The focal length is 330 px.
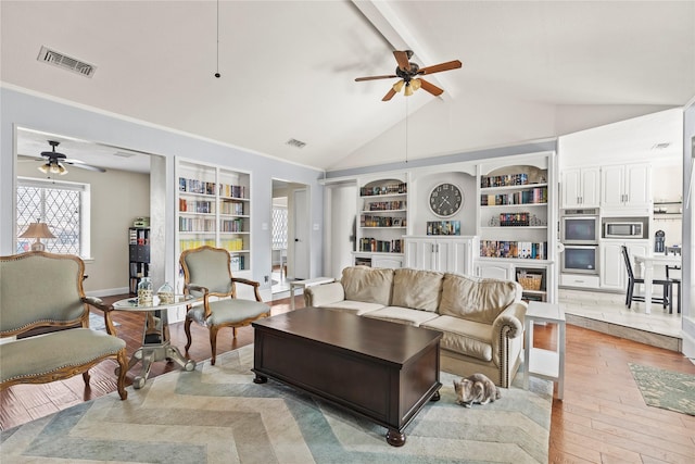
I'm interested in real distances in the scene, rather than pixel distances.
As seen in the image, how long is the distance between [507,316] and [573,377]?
101 centimetres

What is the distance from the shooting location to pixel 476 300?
124 inches

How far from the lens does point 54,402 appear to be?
93.0 inches

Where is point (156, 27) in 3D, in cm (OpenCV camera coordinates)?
(-170, -182, 292)

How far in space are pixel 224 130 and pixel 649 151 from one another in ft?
21.9

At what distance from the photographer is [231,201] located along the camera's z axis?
546 cm

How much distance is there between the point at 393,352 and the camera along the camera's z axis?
2.06 m

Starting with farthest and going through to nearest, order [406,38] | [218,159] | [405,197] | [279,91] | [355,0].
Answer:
1. [405,197]
2. [218,159]
3. [279,91]
4. [406,38]
5. [355,0]

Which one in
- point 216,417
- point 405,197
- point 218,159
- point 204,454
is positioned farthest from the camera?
point 405,197

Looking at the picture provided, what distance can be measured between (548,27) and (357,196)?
396 cm

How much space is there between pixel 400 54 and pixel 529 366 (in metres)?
2.97

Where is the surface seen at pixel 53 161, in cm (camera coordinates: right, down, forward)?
(-398, -96, 445)

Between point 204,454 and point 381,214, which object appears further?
point 381,214

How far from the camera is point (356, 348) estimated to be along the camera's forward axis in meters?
2.13

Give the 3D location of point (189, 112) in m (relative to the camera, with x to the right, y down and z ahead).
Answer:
(-1.99, -1.51, 4.14)

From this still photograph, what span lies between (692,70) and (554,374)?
292 centimetres

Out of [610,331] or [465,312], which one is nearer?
[465,312]

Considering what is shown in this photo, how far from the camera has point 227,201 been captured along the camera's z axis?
17.6 ft

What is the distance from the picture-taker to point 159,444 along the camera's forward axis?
1.88 m

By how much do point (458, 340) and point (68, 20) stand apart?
412 centimetres

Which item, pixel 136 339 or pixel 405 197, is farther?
pixel 405 197

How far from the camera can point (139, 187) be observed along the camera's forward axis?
21.7 ft

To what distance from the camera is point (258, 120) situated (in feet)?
15.5
